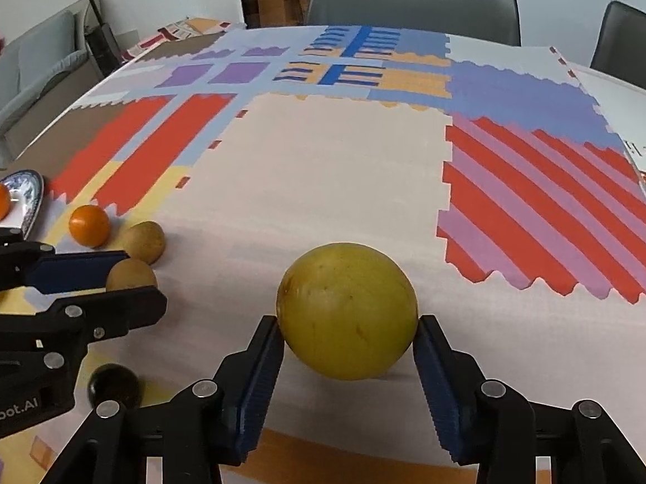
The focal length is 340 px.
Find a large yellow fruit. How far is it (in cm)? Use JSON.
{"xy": [346, 309], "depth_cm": 9.7}
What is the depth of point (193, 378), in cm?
14.3
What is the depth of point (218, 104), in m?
0.315
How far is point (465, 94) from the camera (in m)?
0.316
